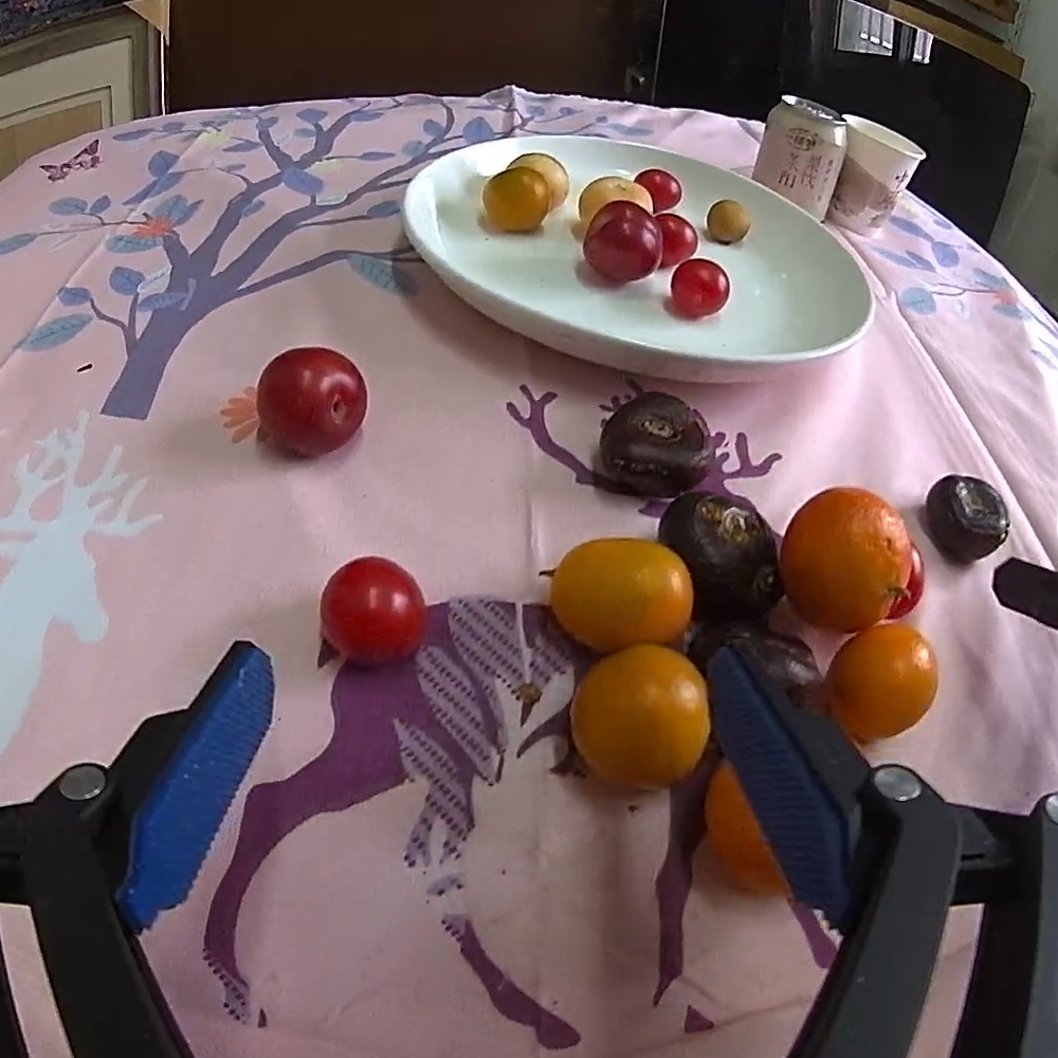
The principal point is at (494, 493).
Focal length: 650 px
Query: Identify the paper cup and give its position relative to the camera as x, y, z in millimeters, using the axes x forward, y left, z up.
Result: (374, -291, 239)
